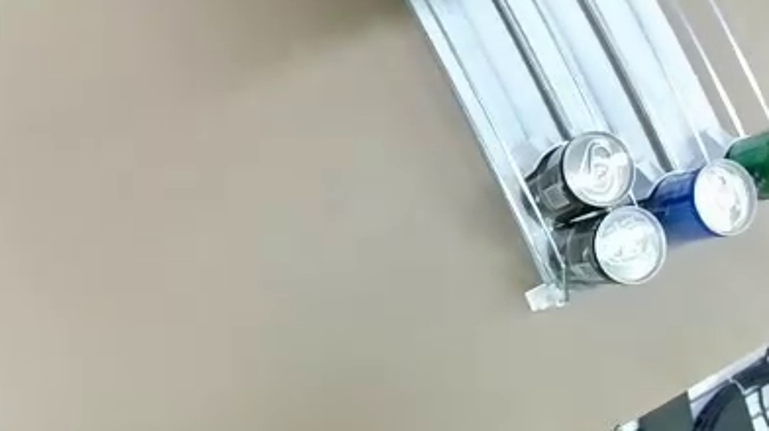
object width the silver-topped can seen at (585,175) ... 0.048 metres.
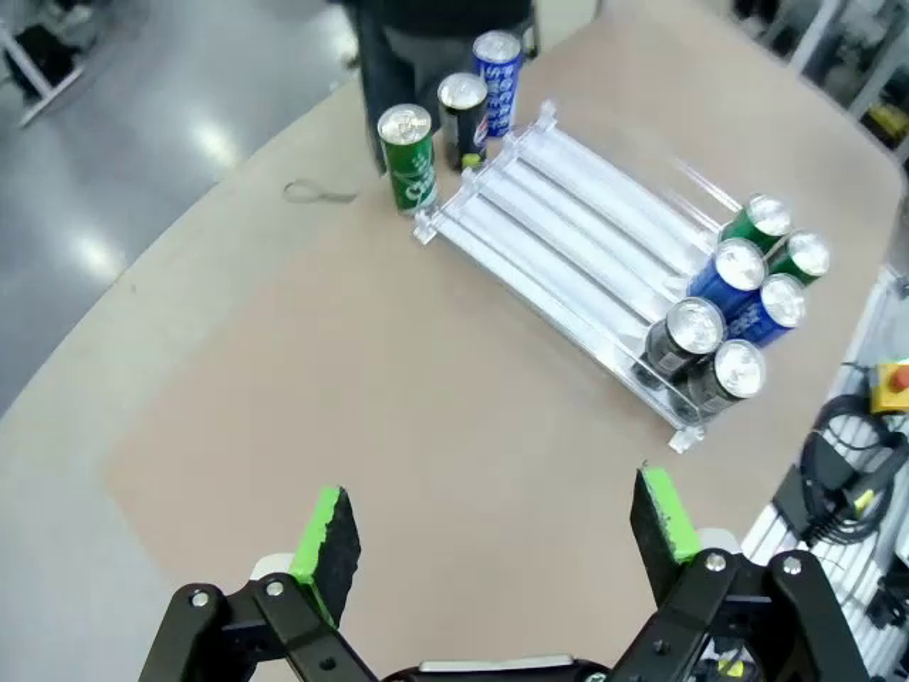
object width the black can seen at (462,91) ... 0.051 metres.
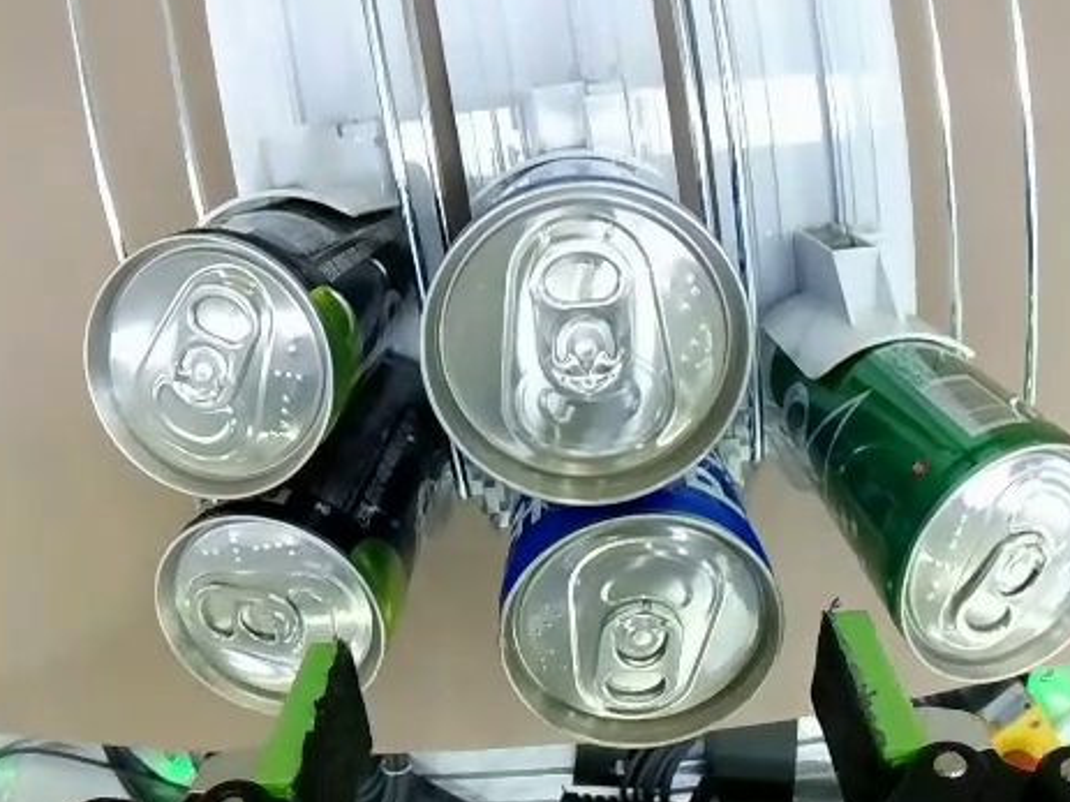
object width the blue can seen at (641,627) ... 0.049 metres.
